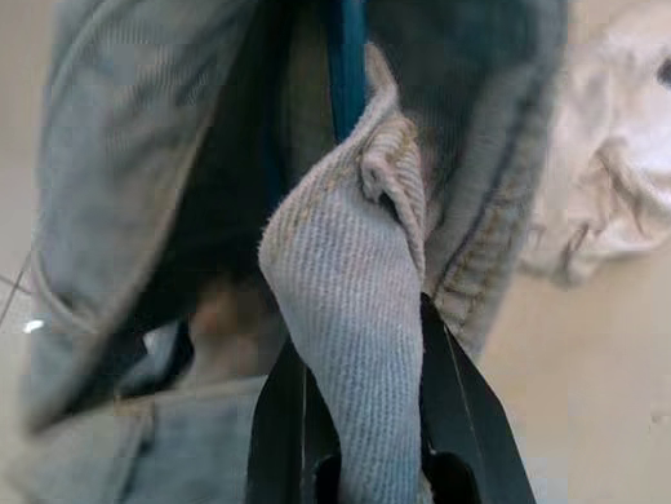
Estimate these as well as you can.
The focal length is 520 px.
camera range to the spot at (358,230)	68 millimetres.
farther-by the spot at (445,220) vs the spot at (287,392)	38 millimetres.
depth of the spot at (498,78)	96 millimetres.
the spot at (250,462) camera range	62 millimetres.
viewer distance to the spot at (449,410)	68 millimetres.
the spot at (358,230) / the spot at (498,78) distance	49 millimetres.
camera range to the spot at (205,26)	94 millimetres.
